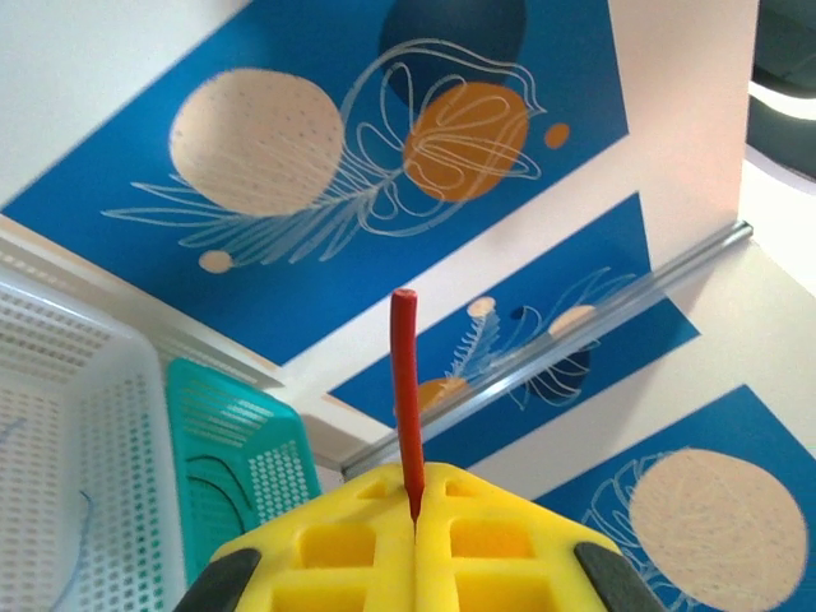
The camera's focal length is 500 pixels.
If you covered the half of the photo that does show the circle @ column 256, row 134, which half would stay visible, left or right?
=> right
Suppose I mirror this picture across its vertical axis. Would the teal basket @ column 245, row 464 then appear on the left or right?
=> right
